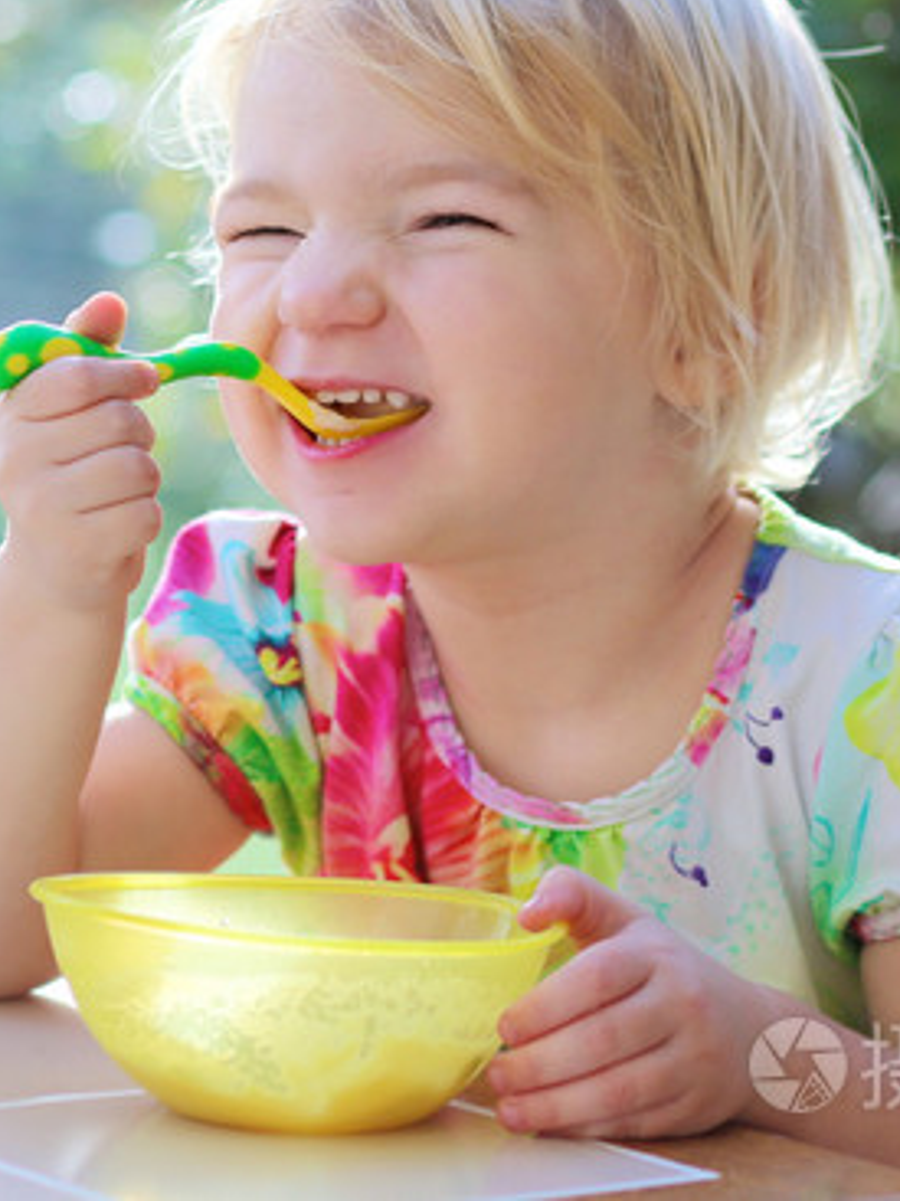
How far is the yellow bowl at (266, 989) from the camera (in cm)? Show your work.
Edges: (45, 920), (565, 946)
Actual size ≈ 13.5 cm
Size in the image = √((565 − 45)² + (946 − 920)²) = 521 px
Focal length ≈ 4780 px
Depth = focal length × actual size ÷ size in the image = 4780 × 13.5 ÷ 521 = 123.9 cm
